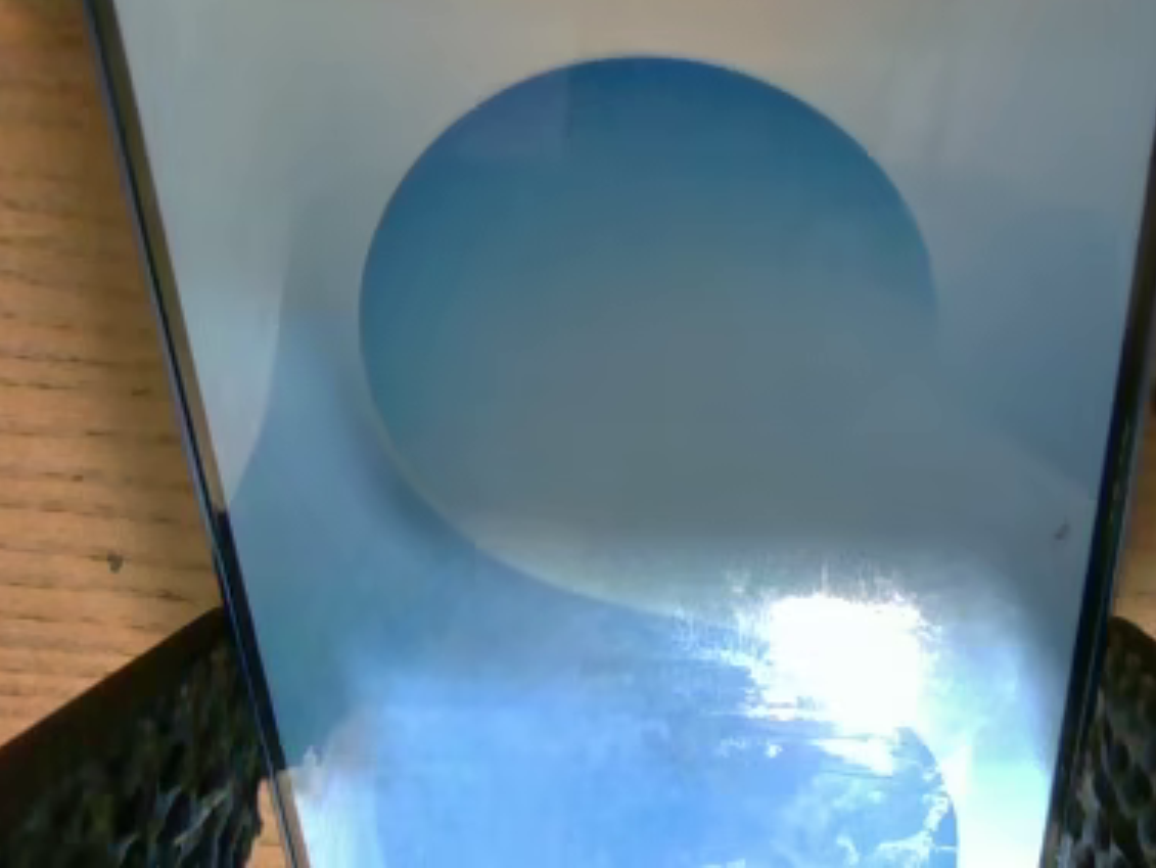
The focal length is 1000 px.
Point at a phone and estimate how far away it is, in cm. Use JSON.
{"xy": [654, 69], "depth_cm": 7.5}
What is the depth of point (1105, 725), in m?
0.09
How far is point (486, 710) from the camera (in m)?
0.09
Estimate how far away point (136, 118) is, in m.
0.08
